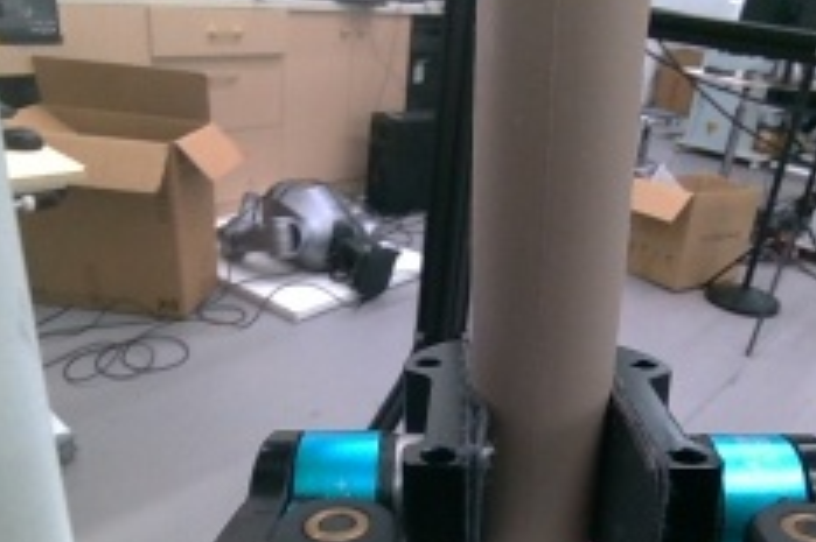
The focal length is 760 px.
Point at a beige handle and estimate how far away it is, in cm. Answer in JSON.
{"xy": [551, 302], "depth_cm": 8.5}
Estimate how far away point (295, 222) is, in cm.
250.2
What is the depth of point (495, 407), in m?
0.092
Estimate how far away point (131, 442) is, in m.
1.697
